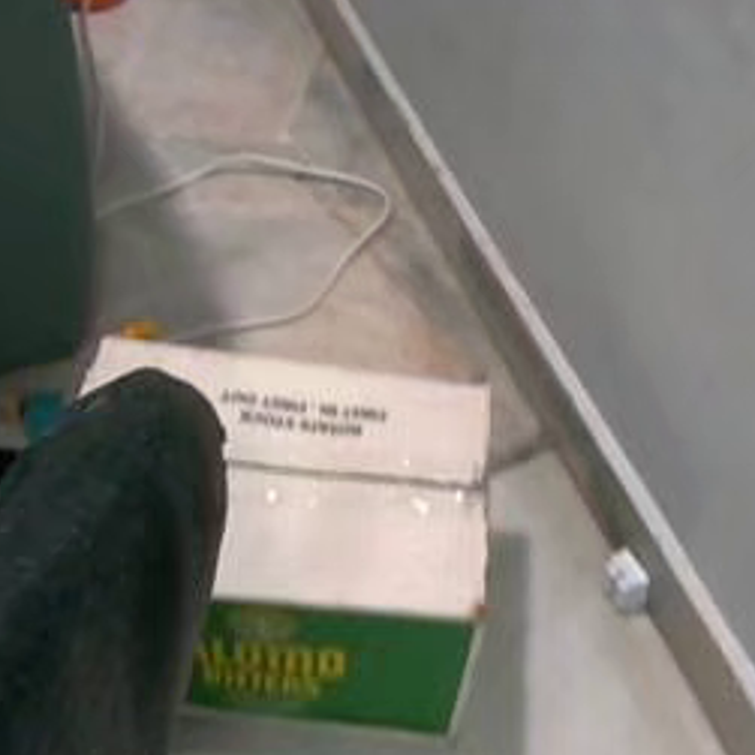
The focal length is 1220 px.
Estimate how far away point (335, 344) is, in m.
1.079
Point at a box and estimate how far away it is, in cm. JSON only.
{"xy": [344, 618], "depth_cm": 75.9}
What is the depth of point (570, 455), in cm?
99.7
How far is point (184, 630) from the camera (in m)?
0.089
